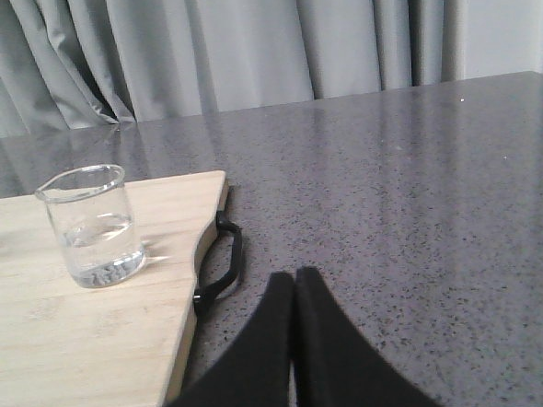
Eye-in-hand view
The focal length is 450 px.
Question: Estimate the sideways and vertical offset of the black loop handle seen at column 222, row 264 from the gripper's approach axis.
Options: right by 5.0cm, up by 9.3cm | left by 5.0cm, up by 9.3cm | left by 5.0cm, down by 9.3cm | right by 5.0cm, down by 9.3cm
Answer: left by 5.0cm, down by 9.3cm

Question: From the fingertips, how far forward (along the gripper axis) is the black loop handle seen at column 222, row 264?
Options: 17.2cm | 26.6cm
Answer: 17.2cm

